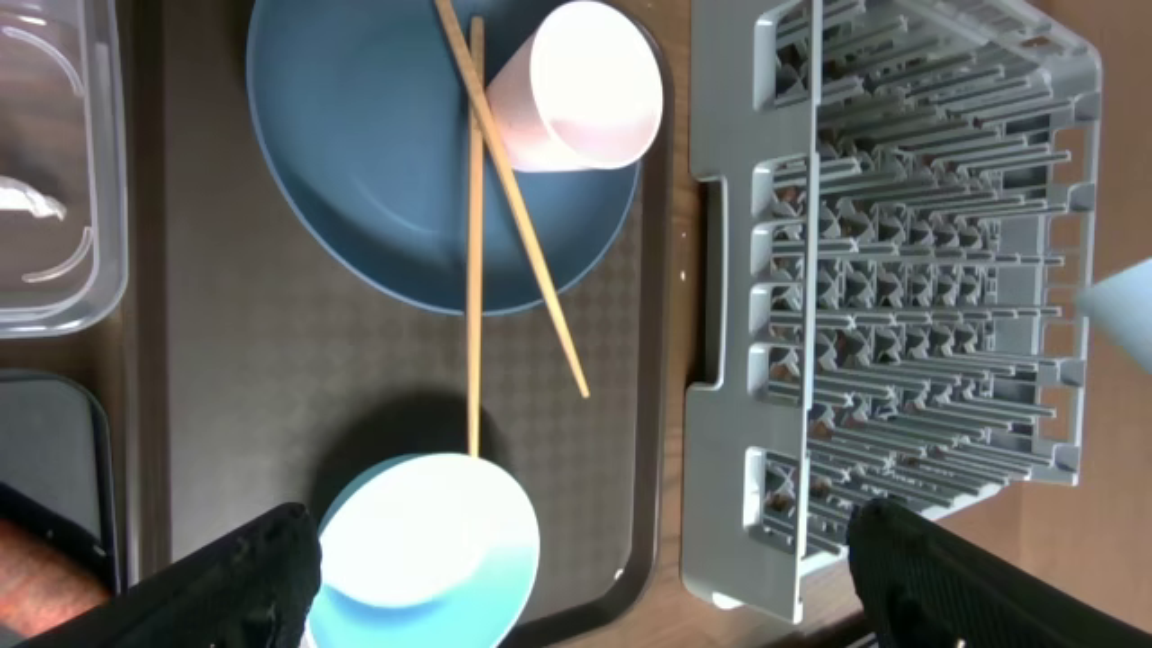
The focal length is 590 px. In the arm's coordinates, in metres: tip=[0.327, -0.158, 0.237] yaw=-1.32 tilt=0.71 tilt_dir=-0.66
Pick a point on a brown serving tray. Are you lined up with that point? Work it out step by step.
Brown serving tray: at (297, 375)
Going straight down, the gripper lands at: (306, 371)
Error right in the picture: about -0.005 m
Error up in the picture: about -0.002 m
Picture right, in the arm's axes = (cos(yaw), sin(yaw)) = (cos(-1.32), sin(-1.32)) = (0.248, -0.969)
Picture up, in the arm's axes = (-sin(yaw), cos(yaw)) = (0.969, 0.248)
Move = error right * picture right + error up * picture up = -0.005 * (0.248, -0.969) + (-0.002) * (0.969, 0.248) = (-0.003, 0.004) m
Target = tip + move = (0.327, -0.158) + (-0.003, 0.004) = (0.324, -0.154) m
Distance to move = sqrt((-0.003)^2 + 0.004^2) = 0.005 m
Lined up (within 0.02 m)? 0.005 < 0.02, so yes
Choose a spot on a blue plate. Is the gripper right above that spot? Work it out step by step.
Blue plate: at (357, 99)
Going straight down, the gripper lands at: (306, 371)
Error right in the picture: about 0.023 m
Error up in the picture: about 0.139 m
Picture right, in the arm's axes = (cos(yaw), sin(yaw)) = (cos(-1.32), sin(-1.32)) = (0.248, -0.969)
Picture up, in the arm's axes = (-sin(yaw), cos(yaw)) = (0.969, 0.248)
Move = error right * picture right + error up * picture up = 0.023 * (0.248, -0.969) + 0.139 * (0.969, 0.248) = (0.140, 0.012) m
Target = tip + move = (0.327, -0.158) + (0.140, 0.012) = (0.467, -0.146) m
Distance to move = sqrt(0.140^2 + 0.012^2) = 0.141 m
Lined up (within 0.02 m)? 0.141 >= 0.02, so no
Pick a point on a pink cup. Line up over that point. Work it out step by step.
Pink cup: at (578, 89)
Going straight down, the gripper lands at: (306, 371)
Error right in the picture: about 0.112 m
Error up in the picture: about 0.143 m
Picture right, in the arm's axes = (cos(yaw), sin(yaw)) = (cos(-1.32), sin(-1.32)) = (0.248, -0.969)
Picture up, in the arm's axes = (-sin(yaw), cos(yaw)) = (0.969, 0.248)
Move = error right * picture right + error up * picture up = 0.112 * (0.248, -0.969) + 0.143 * (0.969, 0.248) = (0.166, -0.073) m
Target = tip + move = (0.327, -0.158) + (0.166, -0.073) = (0.493, -0.231) m
Distance to move = sqrt(0.166^2 + (-0.073)^2) = 0.181 m
Lined up to begin with (within 0.02 m)? 0.181 >= 0.02, so no
